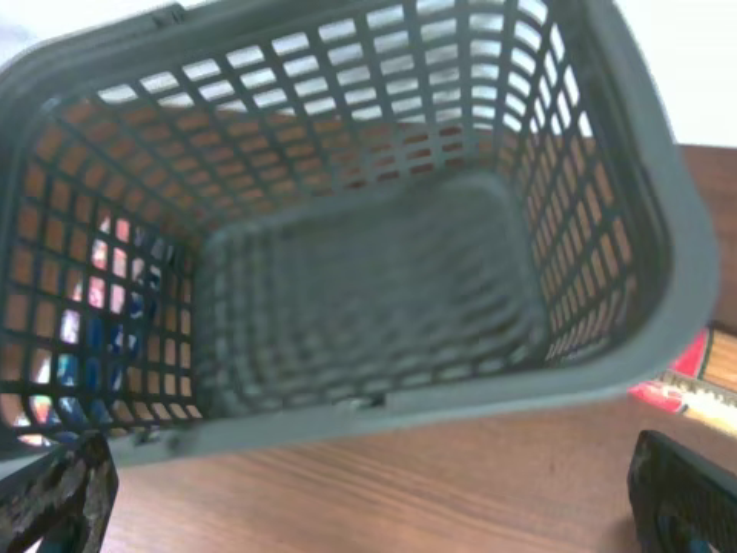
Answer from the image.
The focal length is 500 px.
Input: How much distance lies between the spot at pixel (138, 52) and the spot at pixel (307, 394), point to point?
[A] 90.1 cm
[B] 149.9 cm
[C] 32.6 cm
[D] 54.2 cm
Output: C
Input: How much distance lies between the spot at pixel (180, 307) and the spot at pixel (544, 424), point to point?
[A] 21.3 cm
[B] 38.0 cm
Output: B
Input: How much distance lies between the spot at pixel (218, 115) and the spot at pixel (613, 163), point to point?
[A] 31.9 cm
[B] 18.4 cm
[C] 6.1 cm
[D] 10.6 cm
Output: A
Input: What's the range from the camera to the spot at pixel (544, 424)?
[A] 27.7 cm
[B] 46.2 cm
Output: B
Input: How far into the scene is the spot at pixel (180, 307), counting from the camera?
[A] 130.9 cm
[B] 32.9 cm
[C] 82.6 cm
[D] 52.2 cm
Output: D
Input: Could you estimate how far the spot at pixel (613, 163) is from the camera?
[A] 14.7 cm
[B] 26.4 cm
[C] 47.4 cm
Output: B
